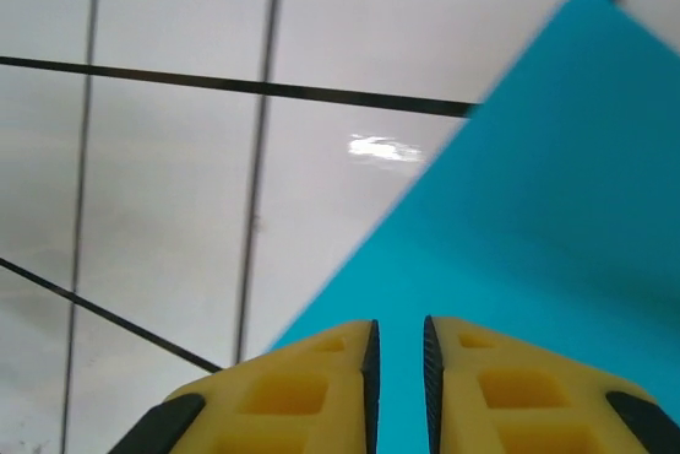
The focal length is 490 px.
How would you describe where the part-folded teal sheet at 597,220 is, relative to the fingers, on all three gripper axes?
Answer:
Right by 4.5 centimeters, then up by 1.2 centimeters, then forward by 2.5 centimeters.
